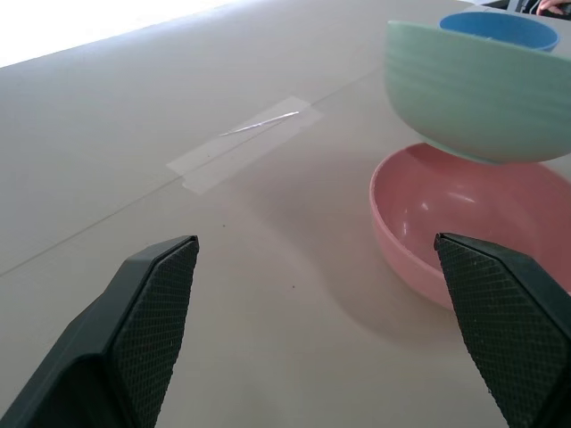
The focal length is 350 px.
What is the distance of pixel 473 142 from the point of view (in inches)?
7.74

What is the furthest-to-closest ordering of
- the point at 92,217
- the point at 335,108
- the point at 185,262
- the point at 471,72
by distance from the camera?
the point at 335,108, the point at 92,217, the point at 471,72, the point at 185,262

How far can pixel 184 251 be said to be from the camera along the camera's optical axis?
9.2cm

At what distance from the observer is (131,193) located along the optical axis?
0.306 meters

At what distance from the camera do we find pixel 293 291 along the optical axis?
230mm

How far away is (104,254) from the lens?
25.7 cm

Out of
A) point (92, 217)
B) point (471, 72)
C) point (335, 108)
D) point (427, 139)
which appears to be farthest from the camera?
point (335, 108)

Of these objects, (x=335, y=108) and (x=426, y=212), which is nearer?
(x=426, y=212)

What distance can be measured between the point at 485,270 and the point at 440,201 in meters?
0.211

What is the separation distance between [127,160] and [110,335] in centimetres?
31.6

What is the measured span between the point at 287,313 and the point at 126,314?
0.165 metres

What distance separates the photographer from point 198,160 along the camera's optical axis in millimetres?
334

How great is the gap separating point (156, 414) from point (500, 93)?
0.192 m

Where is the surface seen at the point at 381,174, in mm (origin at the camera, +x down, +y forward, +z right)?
(-29, 248, 67)

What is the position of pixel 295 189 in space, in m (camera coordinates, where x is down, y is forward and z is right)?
(-0.022, 0.299, 0.009)

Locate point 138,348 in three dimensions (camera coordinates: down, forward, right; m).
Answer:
(0.024, 0.064, -0.027)

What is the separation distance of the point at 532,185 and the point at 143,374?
10.92 inches

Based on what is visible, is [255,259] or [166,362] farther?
[255,259]

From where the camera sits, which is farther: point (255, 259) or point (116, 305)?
point (255, 259)

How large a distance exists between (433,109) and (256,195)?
0.499 ft

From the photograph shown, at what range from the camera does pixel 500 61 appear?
162 mm

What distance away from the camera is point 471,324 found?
0.276ft

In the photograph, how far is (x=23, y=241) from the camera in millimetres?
270
